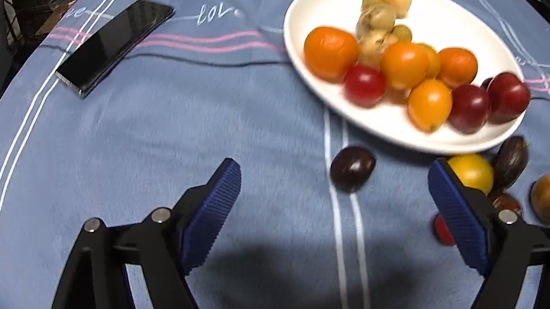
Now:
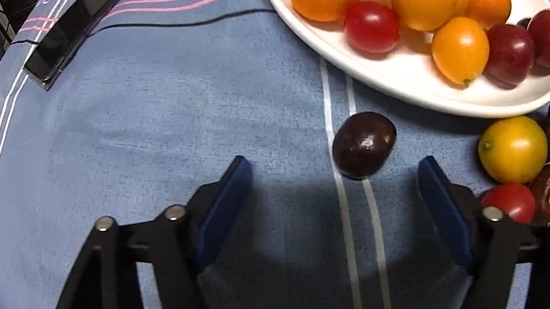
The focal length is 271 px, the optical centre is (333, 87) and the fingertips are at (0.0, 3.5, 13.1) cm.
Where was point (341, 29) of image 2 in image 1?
[341, 84]
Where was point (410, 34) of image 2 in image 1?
[393, 90]
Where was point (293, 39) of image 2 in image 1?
[304, 88]
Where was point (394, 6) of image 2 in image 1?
[382, 70]
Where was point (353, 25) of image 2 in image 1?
[350, 83]
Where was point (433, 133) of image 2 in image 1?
[404, 164]
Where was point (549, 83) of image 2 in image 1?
[502, 130]
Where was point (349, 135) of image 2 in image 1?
[342, 160]
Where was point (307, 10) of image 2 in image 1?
[316, 68]
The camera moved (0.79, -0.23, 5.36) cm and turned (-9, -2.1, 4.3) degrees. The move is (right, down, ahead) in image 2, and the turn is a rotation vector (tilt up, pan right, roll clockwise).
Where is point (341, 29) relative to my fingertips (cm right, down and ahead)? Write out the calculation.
In image 1: (341, 84)
Lens distortion: too large to triangulate
Estimated depth ≈ 17.1 cm
Right of the camera = (x - centre x) * depth / focal length = (341 - 333) * 17.1 / 271 = 0.5 cm
Down from the camera = (y - centre y) * depth / focal length = (29 - 87) * 17.1 / 271 = -3.7 cm
Offset = (right, down, depth) - fingertips = (0.5, -3.7, 17.1) - (0.0, 3.5, 13.1) = (0.5, -7.2, 4.0) cm
Between the fingers? no
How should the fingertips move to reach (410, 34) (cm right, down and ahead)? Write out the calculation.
In image 1: (393, 90)
Lens distortion: small
Corrected for the turn = (393, 90) rotated by (9, 2.1, -4.3) degrees = (403, 42)
Shift in y = 42 - 34 = 8 px, too small to triangulate
Estimated depth ≈ 17.4 cm
Right of the camera ≈ 5.2 cm
Down from the camera ≈ -3.6 cm
Offset = (right, down, depth) - fingertips = (5.2, -3.6, 17.4) - (0.0, 3.5, 13.1) = (5.2, -7.1, 4.3) cm
Between the fingers? no
